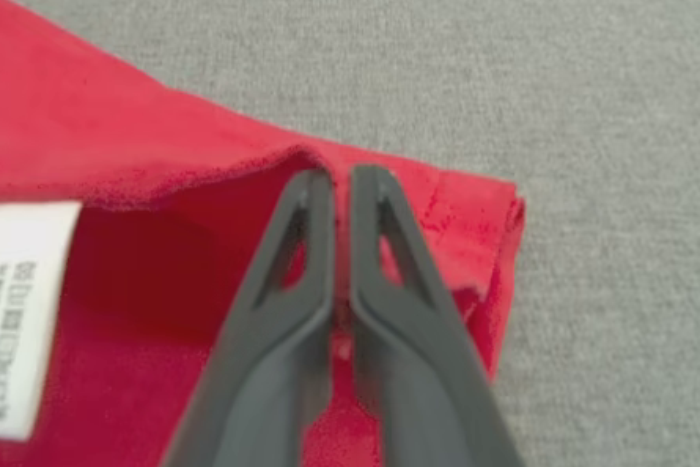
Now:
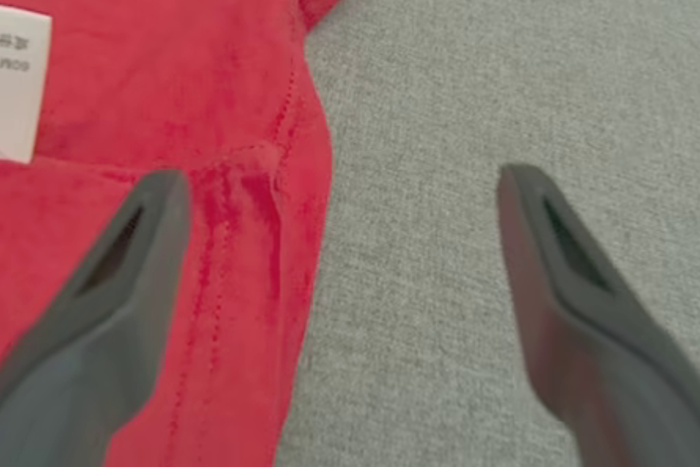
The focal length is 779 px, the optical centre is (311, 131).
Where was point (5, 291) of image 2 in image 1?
hidden
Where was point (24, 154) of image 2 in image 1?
moved
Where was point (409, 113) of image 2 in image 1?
[550, 81]
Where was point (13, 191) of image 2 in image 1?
moved
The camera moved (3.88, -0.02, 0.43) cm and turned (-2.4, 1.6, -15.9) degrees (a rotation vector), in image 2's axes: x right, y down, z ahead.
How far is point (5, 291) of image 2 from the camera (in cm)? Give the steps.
Match in image 1: hidden, so can't triangulate
Depth by eye ≈ 15.4 cm
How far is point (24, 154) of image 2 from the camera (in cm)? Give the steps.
Match in image 1: it moved, so can't triangulate
Depth by eye ≈ 16.9 cm
